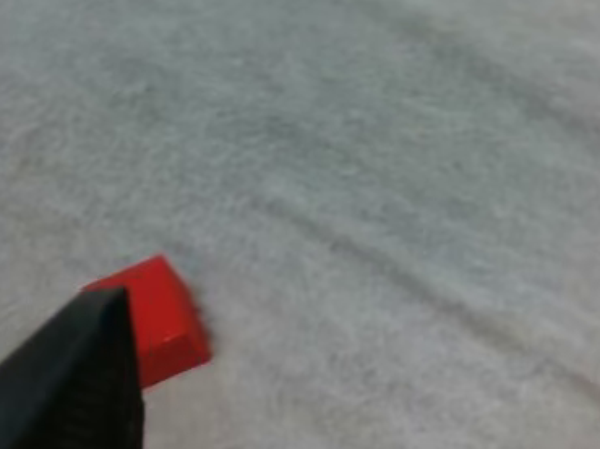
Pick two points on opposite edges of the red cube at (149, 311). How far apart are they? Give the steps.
Real span: about 5.1 cm
Edge pixels: (127, 267), (180, 373)
Span in pixels = sqrt((180 - 127)^2 + (373 - 267)^2) = 119 px
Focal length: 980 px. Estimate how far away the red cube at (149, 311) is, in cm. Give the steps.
Depth = focal length * real span / span in pixels = 980 * 5.1 / 119 = 42.0 cm
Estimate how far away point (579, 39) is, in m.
0.492
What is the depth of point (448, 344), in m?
0.421
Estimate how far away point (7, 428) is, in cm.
8.2
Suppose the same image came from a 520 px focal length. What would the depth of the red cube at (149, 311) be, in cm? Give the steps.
Depth = focal length * real span / span in pixels = 520 * 5.1 / 119 = 22.3 cm
